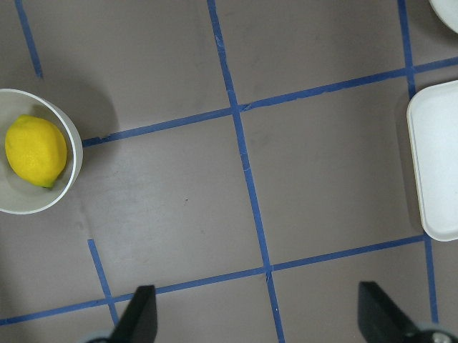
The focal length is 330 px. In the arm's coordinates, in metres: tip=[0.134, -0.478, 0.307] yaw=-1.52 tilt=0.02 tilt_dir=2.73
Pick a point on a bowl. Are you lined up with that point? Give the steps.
Bowl: at (22, 196)
Going straight down, the gripper lands at: (241, 184)
Error right in the picture ≈ -0.285 m
Error up in the picture ≈ -0.003 m
Picture right, in the arm's axes = (cos(yaw), sin(yaw)) = (cos(-1.52), sin(-1.52)) = (0.051, -0.999)
Picture up, in the arm's axes = (-sin(yaw), cos(yaw)) = (0.999, 0.051)
Move = error right × picture right + error up × picture up = -0.285 × (0.051, -0.999) + (-0.003) × (0.999, 0.051) = (-0.018, 0.285) m
Target = tip + move = (0.134, -0.478) + (-0.018, 0.285) = (0.116, -0.193) m
Distance to move = √((-0.018)² + 0.285²) = 0.286 m
Lined up (within 0.02 m)? 0.286 ≥ 0.02, so no
